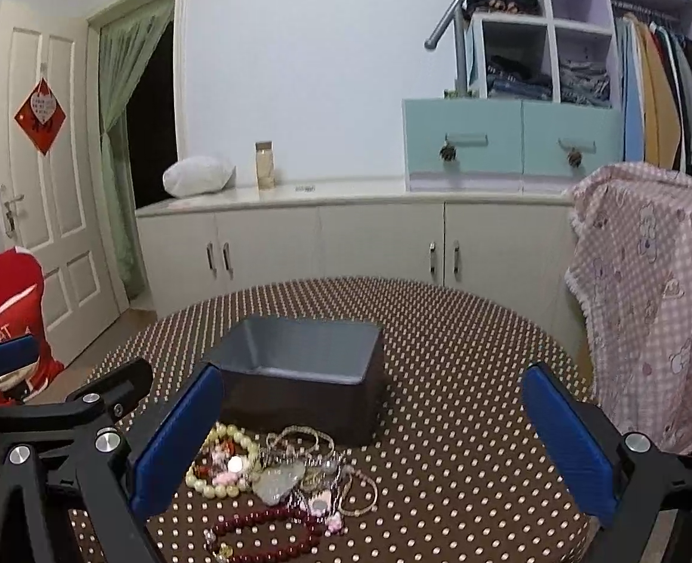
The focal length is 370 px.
(1) Do you think point (185, 393) or point (648, 233) is closer to the camera?
Solution: Point (185, 393) is in front.
(2) Do you think point (323, 380) or point (71, 408) is closer to the camera?
Solution: Point (71, 408) is in front.
(3) Do you think point (389, 196) or point (245, 443) is closer to the camera?
Solution: Point (245, 443) is in front.
(4) Find the distance between point (136, 362) and the camera. Roughly is fine.
Solution: Maybe 147 millimeters.
(5) Not the pixel distance, the real one: how far is point (71, 408) from point (136, 362)? Roughly is fine.
Solution: Best guess: 52 millimeters.
(6) distance from point (648, 233) to point (323, 380)? Roughly is fine.
Solution: It comes to 811 millimeters.
